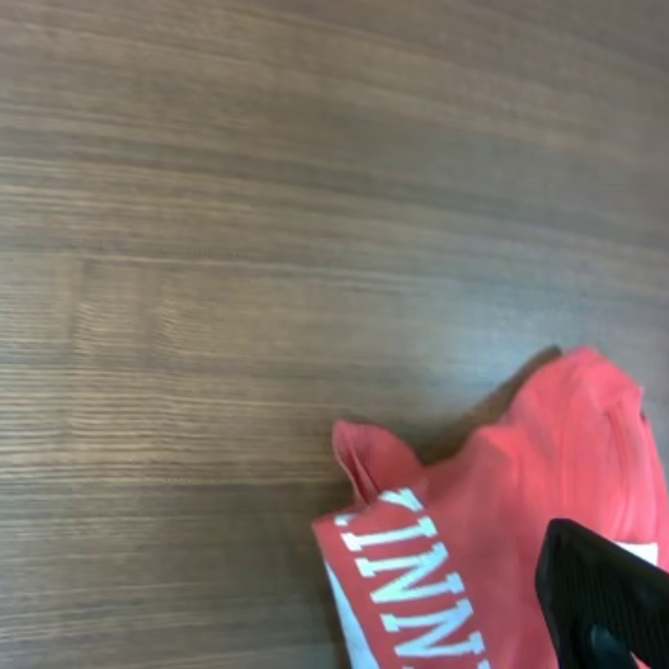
measured fingertip distance to the red cloth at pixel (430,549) - 20.3 centimeters
